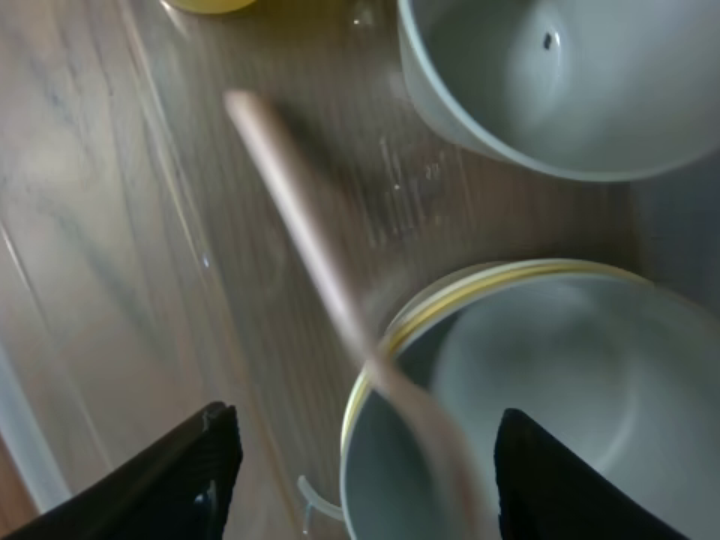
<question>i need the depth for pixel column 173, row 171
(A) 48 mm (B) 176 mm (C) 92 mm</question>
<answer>B</answer>
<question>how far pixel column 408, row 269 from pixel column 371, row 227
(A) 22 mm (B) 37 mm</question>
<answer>A</answer>
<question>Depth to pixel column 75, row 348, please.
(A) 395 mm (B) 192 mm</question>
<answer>B</answer>
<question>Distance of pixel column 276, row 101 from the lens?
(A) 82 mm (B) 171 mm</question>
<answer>B</answer>
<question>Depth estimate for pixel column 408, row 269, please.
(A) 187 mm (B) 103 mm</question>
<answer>A</answer>
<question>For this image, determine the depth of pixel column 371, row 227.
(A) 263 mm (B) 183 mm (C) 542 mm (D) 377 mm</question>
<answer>B</answer>
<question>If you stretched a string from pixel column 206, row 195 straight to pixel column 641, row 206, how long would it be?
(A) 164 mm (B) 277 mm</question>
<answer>A</answer>
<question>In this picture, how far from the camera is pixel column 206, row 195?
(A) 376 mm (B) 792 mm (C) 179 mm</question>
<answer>C</answer>
